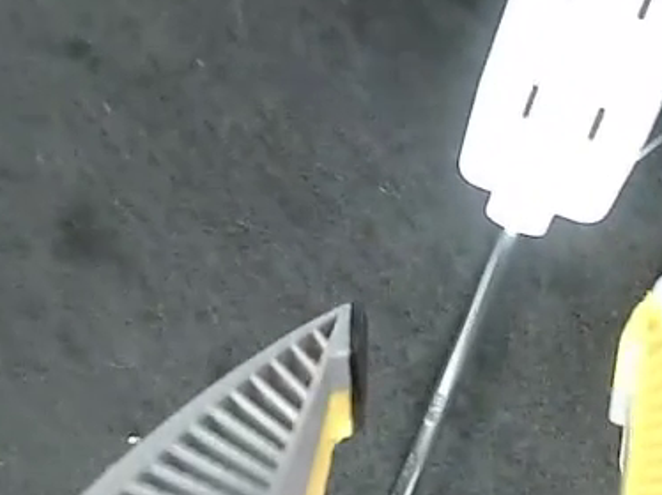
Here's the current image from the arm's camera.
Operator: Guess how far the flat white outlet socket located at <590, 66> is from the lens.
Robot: 13.3 centimetres
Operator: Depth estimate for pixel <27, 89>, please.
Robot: 17.9 centimetres
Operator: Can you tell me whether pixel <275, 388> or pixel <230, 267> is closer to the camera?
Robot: pixel <275, 388>
